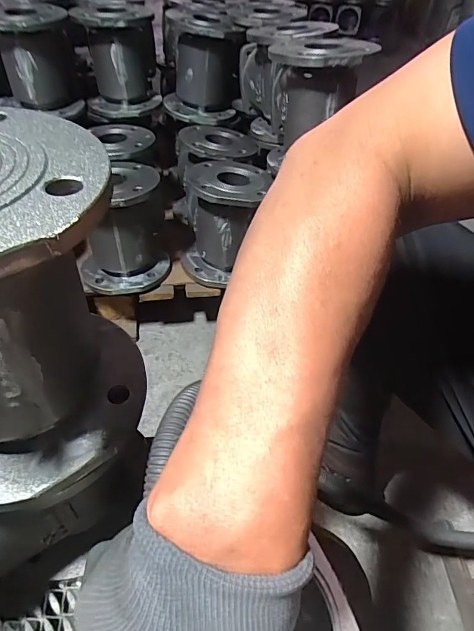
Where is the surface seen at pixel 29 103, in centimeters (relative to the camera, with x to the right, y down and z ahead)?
(-45.0, -46.0, 90.5)

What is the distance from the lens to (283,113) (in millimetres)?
760

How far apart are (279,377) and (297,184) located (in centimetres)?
11.1

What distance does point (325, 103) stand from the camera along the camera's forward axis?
70.1cm

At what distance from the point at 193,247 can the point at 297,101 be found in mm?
364

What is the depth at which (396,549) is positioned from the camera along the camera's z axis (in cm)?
66.3

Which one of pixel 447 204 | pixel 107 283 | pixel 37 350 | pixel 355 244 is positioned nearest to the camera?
pixel 355 244

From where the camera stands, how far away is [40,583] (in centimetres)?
42.9

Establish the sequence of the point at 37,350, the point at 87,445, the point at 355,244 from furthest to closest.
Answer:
the point at 87,445 → the point at 37,350 → the point at 355,244

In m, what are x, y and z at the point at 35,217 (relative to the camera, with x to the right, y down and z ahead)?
(-0.091, -0.044, 0.189)

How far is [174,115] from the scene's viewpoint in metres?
0.964

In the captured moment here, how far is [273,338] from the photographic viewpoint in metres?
0.194

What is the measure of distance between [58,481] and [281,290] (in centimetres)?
21.3

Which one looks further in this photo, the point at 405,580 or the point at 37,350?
the point at 405,580

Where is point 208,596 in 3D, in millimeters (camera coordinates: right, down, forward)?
(-11, 105, 158)

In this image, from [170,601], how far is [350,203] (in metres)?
0.189

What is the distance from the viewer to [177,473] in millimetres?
181

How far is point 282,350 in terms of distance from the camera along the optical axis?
19.1 cm

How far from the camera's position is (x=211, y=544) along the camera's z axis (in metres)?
0.161

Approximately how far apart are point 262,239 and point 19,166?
13.2 cm

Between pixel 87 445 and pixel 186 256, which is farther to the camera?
pixel 186 256

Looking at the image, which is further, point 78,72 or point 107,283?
point 78,72

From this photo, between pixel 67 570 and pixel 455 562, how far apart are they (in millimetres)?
565
